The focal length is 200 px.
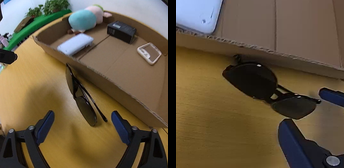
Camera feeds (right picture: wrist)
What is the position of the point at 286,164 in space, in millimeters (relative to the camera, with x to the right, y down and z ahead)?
(42, 115, 264)

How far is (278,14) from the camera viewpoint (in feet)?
0.929

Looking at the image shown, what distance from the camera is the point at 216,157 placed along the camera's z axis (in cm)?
21.0

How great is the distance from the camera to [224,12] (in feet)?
0.766

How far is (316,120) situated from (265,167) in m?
0.115

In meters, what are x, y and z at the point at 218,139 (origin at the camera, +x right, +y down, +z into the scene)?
(-0.045, 0.063, 0.213)

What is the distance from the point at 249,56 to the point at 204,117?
8.3 centimetres

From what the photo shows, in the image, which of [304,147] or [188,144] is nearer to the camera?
[304,147]

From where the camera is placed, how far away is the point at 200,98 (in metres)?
0.208

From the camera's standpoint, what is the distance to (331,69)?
0.248m

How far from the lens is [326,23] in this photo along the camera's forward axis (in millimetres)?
352

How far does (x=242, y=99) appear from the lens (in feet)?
0.778

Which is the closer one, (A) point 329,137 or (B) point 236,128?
(B) point 236,128

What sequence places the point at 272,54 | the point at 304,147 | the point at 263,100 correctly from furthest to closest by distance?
the point at 263,100
the point at 272,54
the point at 304,147

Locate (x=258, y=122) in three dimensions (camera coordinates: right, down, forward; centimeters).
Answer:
(-0.1, 4.8, 24.5)

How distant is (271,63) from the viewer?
9.60 inches

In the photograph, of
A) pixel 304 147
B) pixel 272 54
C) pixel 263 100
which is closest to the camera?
pixel 304 147

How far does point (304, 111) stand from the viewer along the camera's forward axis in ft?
0.840

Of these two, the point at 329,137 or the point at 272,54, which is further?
the point at 329,137

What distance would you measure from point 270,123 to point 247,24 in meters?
0.133

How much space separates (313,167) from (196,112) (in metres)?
0.154

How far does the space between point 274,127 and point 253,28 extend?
134 mm

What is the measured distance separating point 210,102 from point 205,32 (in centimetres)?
7.7
